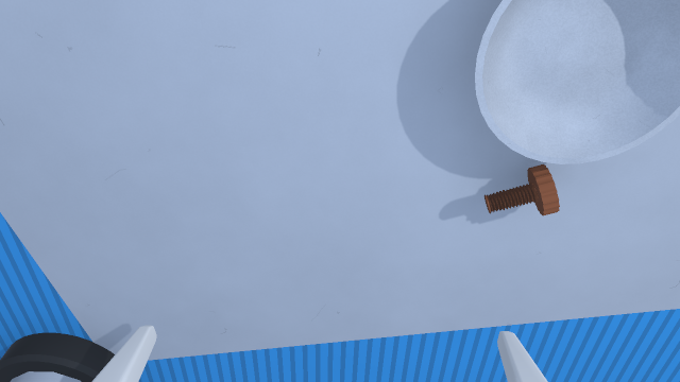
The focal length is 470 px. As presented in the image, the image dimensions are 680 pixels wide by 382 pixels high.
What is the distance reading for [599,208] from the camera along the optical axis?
246 mm

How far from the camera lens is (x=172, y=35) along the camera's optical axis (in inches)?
7.99

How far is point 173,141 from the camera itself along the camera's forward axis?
23.2cm

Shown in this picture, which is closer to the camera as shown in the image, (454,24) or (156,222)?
(454,24)

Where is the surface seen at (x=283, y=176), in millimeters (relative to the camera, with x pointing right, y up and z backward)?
(-29, 7, -241)

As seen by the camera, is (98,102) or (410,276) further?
(410,276)

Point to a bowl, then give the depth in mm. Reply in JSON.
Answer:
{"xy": [579, 75], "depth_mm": 203}

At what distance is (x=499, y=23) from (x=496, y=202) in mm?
85

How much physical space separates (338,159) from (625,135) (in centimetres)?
12.8

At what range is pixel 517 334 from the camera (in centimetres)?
30.2

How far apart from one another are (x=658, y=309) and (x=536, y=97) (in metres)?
0.174

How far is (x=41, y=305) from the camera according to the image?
0.300 m

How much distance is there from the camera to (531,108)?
0.210 meters

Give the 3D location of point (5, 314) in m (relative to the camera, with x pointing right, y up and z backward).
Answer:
(-0.218, -0.081, -0.306)

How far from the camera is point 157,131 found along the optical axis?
0.229 metres

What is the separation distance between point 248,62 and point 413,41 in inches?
2.88

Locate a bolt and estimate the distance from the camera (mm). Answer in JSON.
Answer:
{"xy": [528, 193], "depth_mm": 224}

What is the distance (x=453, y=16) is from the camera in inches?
7.68

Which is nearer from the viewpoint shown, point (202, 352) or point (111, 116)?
point (111, 116)
